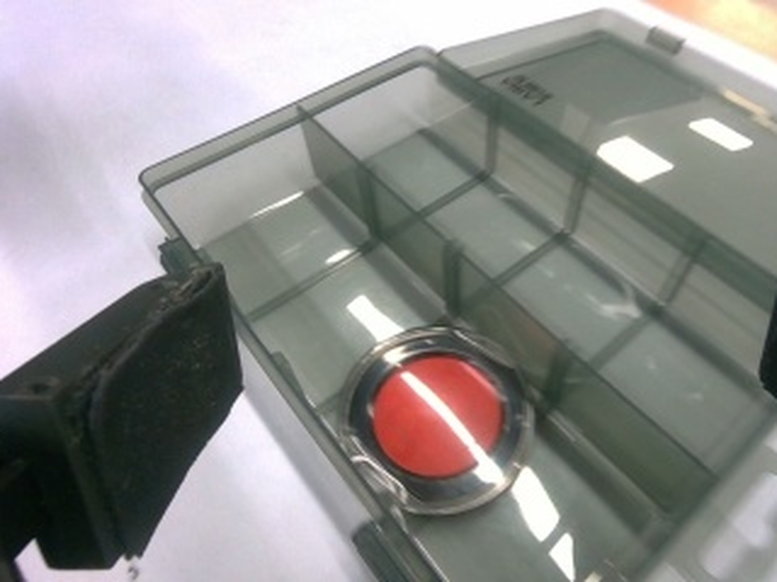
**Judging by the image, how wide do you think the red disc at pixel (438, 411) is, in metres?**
0.042 m

